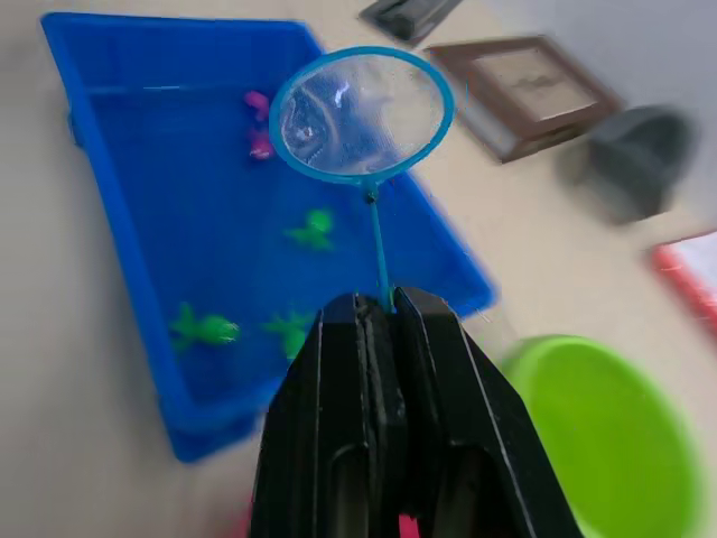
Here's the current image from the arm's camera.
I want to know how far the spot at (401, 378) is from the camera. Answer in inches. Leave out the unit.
2.8
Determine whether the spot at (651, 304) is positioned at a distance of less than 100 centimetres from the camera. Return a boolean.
True
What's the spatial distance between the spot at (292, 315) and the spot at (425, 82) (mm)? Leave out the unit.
164
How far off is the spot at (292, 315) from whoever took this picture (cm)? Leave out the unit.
28.2
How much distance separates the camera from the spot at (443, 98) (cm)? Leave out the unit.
17.8
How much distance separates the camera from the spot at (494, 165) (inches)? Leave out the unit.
20.3
